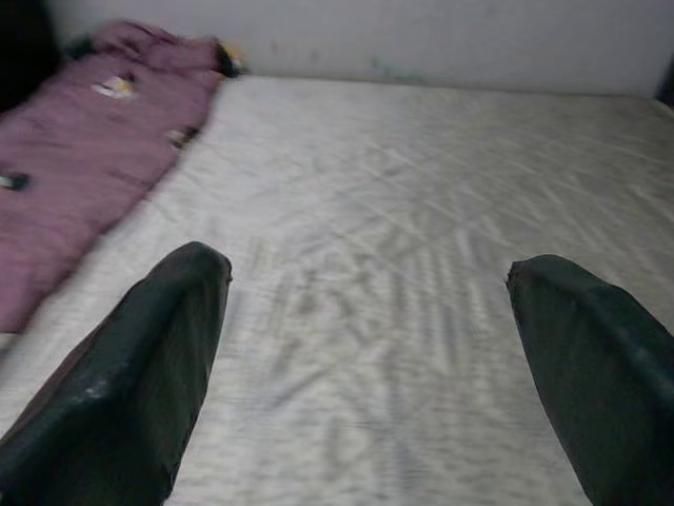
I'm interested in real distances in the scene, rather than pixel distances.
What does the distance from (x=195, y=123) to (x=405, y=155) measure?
48.2cm

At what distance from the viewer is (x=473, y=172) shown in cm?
88.7

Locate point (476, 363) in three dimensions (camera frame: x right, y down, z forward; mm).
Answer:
(168, 138, 509)

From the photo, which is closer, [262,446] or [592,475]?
[592,475]

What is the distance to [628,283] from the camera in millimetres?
638

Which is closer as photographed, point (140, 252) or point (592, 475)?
point (592, 475)

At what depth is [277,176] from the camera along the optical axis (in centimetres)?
83.8

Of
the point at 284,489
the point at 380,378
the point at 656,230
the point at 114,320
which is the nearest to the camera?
the point at 114,320

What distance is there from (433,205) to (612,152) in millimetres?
530

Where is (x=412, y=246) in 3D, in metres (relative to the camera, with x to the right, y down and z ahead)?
(0.122, -0.002, 0.683)

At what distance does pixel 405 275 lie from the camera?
2.052 ft

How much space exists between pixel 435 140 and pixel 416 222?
1.148 feet

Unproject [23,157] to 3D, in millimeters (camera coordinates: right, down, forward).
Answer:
(-594, -171, 813)

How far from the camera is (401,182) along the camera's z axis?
2.750 feet

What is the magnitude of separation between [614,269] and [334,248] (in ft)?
1.43

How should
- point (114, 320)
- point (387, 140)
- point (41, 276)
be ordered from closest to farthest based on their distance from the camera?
point (114, 320)
point (41, 276)
point (387, 140)

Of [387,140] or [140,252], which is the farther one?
[387,140]

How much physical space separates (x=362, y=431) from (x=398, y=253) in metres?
0.30

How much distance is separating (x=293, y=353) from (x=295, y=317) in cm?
5.6

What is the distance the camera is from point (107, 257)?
0.63 metres

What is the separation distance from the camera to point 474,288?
0.61m

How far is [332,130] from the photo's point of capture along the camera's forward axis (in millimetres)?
1016

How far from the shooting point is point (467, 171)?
2.920ft
